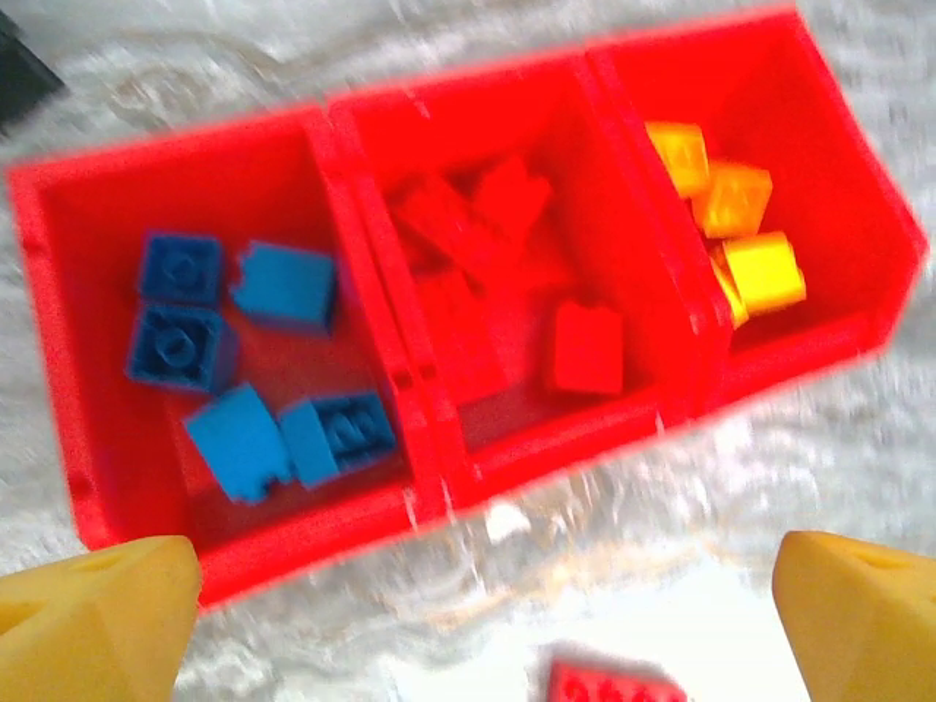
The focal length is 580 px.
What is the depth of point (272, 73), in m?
0.324
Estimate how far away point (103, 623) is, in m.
0.072
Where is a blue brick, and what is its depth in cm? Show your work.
Position in the image: (183, 350)
Edges: (179, 387), (190, 308)
Size in pixels = √((190 − 179)² + (387 − 308)²) = 80 px
Real size ≈ 3.4 cm
Distance from the camera = focal length × real size ÷ size in pixels = 580 × 3.4 ÷ 80 = 24.6 cm
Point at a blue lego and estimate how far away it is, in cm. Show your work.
Position in the image: (236, 432)
Edges: (215, 401), (268, 487)
Size in pixels = √((268 − 215)² + (487 − 401)²) = 101 px
Real size ≈ 4.3 cm
Distance from the camera = focal length × real size ÷ size in pixels = 580 × 4.3 ÷ 101 = 24.7 cm
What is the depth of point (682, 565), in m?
0.288
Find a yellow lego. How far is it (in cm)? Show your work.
Position in the image: (729, 208)
Edges: (698, 195), (765, 210)
Size in pixels = √((765 − 698)² + (210 − 195)²) = 69 px
Real size ≈ 3.7 cm
Distance from the camera = focal length × real size ÷ size in pixels = 580 × 3.7 ÷ 69 = 31.1 cm
